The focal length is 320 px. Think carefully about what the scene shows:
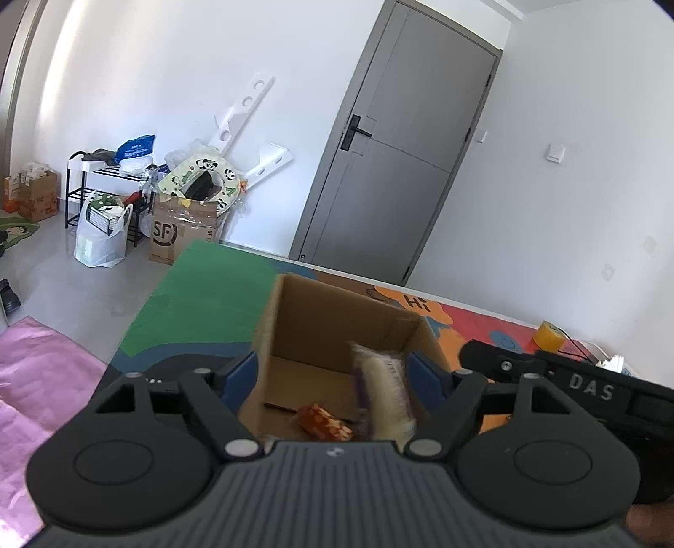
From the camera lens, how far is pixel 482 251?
150.6cm

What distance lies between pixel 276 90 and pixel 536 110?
4.682 ft

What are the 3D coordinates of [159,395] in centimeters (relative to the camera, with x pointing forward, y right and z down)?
(8.0, -5.3, 3.4)

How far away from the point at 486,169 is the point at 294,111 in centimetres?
115.3

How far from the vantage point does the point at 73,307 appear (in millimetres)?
1074

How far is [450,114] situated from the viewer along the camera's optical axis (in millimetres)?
1709

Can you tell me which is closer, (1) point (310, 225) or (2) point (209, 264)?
(2) point (209, 264)

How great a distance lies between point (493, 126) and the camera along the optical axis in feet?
5.098

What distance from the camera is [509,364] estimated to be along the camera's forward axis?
0.407 feet

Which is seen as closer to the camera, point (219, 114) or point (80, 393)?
point (80, 393)

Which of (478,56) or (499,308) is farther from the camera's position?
(478,56)

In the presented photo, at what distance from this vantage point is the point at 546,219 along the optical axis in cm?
111.3

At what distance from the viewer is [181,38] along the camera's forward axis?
1253 mm

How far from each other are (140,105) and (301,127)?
1.027 meters

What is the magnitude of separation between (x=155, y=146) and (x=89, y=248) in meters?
0.734

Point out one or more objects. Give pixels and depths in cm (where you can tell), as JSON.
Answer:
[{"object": "box", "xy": [337, 321], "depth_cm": 30.5}, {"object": "long white snack", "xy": [386, 392]}, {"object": "grey door", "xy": [400, 160], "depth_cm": 183.0}, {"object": "shoe rack", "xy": [97, 190]}]

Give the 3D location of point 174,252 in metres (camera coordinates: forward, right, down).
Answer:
(1.580, -0.887, -0.164)

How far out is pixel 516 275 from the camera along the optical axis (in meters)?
1.245
